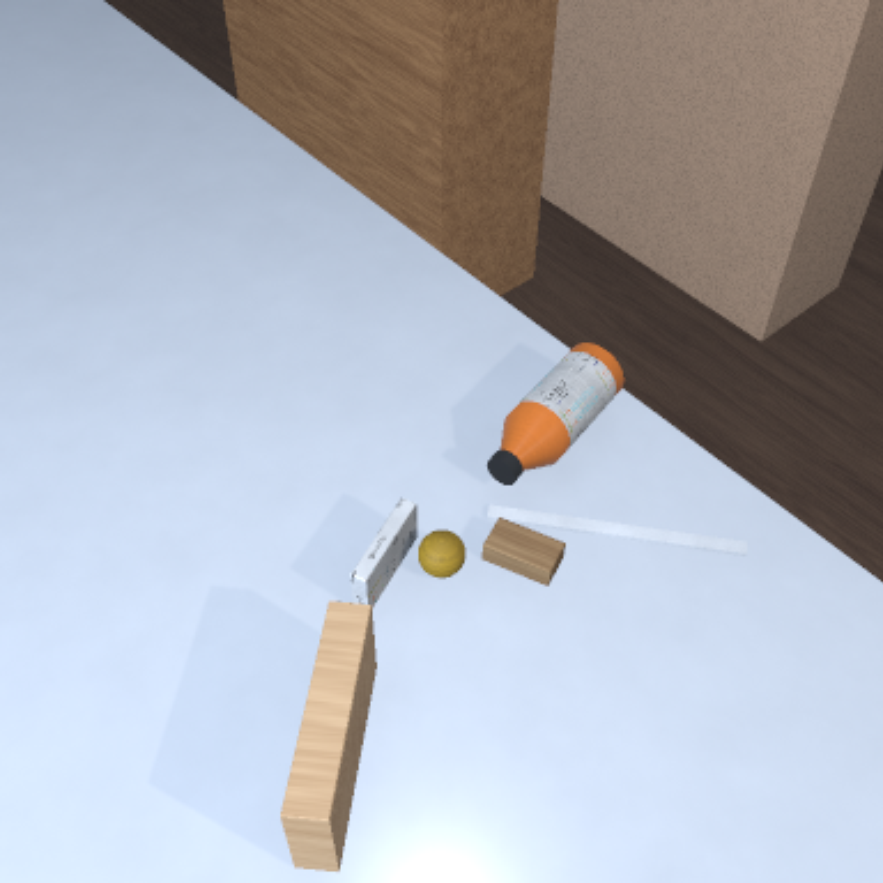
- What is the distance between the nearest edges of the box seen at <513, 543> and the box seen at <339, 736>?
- 5.2 inches.
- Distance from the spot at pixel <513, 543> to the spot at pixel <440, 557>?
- 2.6 inches.
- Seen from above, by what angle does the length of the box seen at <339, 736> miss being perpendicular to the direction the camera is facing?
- 83°.
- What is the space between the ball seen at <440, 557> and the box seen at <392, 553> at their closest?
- 0.5 inches.
